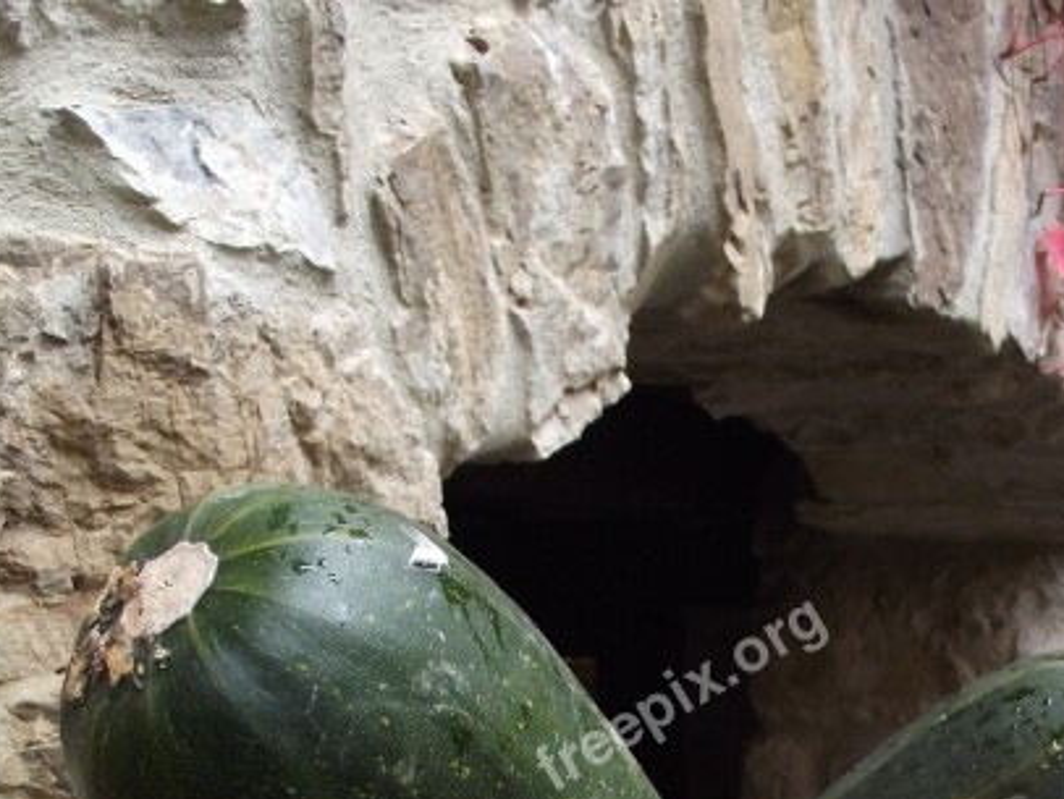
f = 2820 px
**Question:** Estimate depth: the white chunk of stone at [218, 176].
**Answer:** Looks like 137.0 cm.

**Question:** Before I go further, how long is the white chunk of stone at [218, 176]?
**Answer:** About 14.2 cm.

